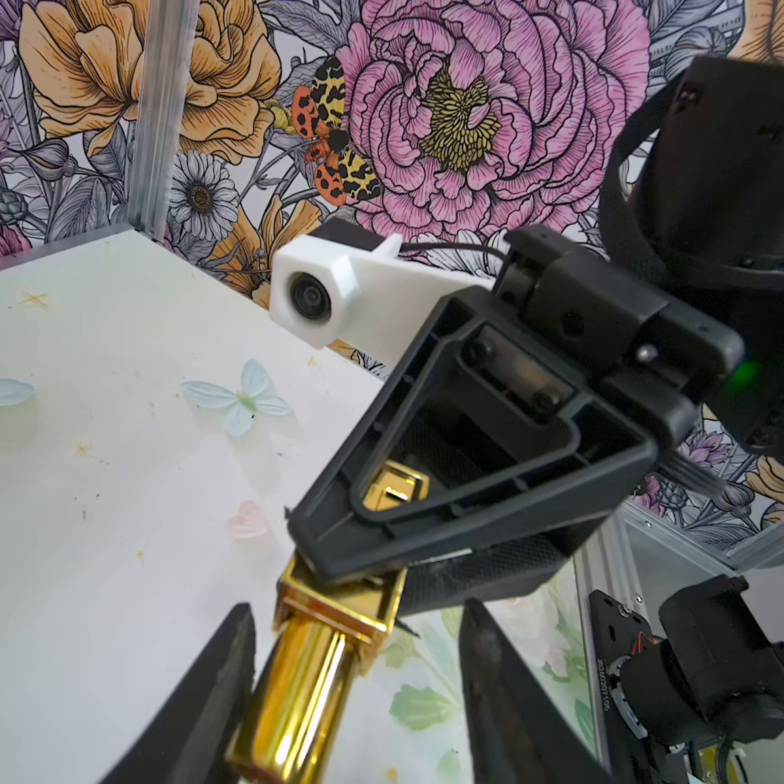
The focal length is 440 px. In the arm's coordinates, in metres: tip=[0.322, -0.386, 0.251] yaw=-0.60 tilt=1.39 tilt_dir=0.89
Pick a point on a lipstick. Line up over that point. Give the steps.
Lipstick: pixel (302, 686)
Spot straight below the gripper: (362, 627)
Error right in the picture ≈ -0.014 m
Error up in the picture ≈ -0.015 m
Picture right, in the arm's axes = (cos(yaw), sin(yaw)) = (cos(-0.60), sin(-0.60)) = (0.825, -0.565)
Picture up, in the arm's axes = (-sin(yaw), cos(yaw)) = (0.565, 0.825)
Move = error right · picture right + error up · picture up = -0.014 · (0.825, -0.565) + (-0.015) · (0.565, 0.825) = (-0.020, -0.004) m
Target = tip + move = (0.322, -0.386) + (-0.020, -0.004) = (0.302, -0.390) m
Length of the move = √((-0.020)² + (-0.004)²) = 0.02040 m
Lined up to begin with (within 0.02 m)? 0.02040 ≥ 0.02, so no
